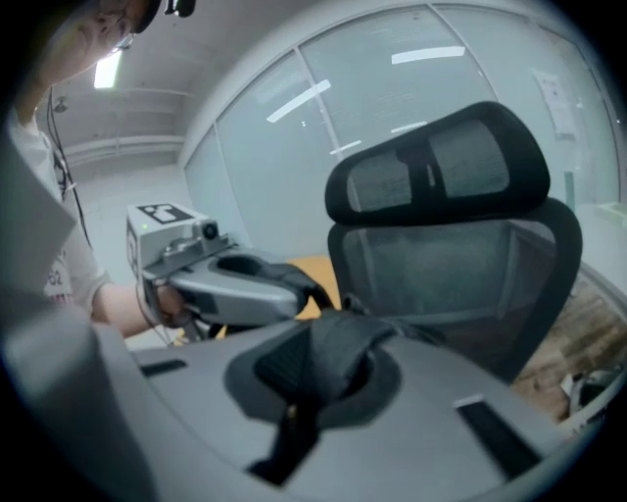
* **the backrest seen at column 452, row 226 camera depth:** 19.8 centimetres.
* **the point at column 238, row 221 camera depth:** 138.0 centimetres.
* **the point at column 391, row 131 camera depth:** 63.9 centimetres.
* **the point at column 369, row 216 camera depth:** 28.7 centimetres.
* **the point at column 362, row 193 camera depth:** 27.9 centimetres.
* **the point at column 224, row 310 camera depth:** 9.1 centimetres.
